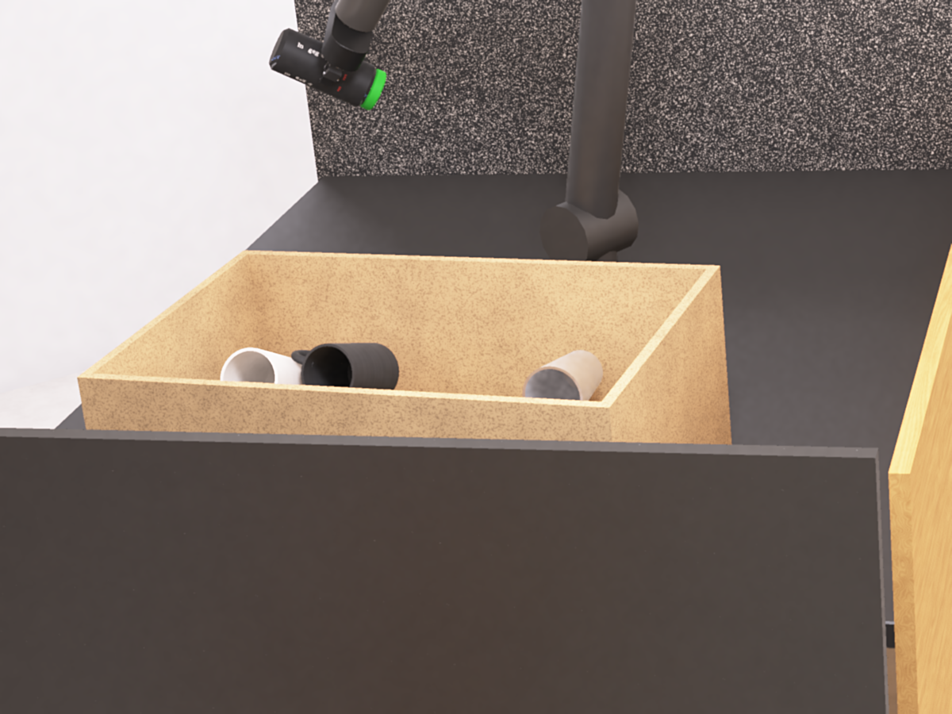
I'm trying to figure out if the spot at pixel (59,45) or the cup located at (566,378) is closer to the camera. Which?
the cup located at (566,378)
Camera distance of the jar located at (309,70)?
3.12 metres
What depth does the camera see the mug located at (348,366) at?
2.70 metres
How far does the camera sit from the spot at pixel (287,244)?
3.51 metres
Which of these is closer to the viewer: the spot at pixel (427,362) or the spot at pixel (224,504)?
the spot at pixel (224,504)
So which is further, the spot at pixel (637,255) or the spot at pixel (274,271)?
the spot at pixel (637,255)
